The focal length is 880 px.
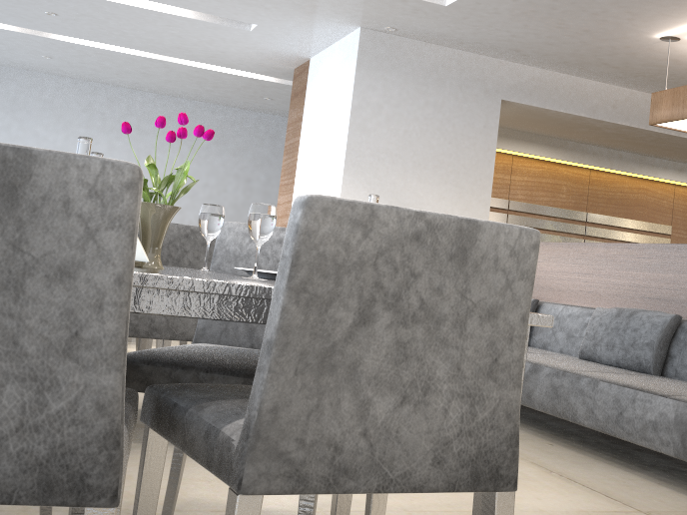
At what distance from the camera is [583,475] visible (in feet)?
11.1

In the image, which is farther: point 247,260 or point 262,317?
point 247,260

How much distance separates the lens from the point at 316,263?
3.67 ft

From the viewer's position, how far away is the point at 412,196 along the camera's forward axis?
22.0ft

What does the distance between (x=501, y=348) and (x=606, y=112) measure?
6.49m

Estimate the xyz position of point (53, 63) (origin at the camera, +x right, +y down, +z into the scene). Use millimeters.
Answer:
(-3063, -2061, 9461)

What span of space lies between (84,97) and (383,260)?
385 inches

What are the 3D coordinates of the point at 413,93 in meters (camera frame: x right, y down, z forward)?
(0.54, -1.26, 6.69)

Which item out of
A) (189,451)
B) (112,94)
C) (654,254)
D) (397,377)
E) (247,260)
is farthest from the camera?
(112,94)

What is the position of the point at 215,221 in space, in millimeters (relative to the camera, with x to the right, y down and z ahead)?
(-262, -76, 1836)

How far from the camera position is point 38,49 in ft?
29.0

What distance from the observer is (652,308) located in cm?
463

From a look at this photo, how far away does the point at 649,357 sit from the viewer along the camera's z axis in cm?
417

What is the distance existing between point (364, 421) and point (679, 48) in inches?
222

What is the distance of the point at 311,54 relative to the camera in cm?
760

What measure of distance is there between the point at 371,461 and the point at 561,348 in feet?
13.3

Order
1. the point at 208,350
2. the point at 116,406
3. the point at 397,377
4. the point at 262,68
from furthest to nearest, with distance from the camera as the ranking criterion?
1. the point at 262,68
2. the point at 208,350
3. the point at 397,377
4. the point at 116,406

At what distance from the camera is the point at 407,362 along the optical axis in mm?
1191

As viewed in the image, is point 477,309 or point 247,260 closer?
point 477,309

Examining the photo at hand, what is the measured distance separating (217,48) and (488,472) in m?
7.04

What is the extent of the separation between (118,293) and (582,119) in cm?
684

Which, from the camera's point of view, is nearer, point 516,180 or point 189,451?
point 189,451

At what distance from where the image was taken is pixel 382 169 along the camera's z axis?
6.62m
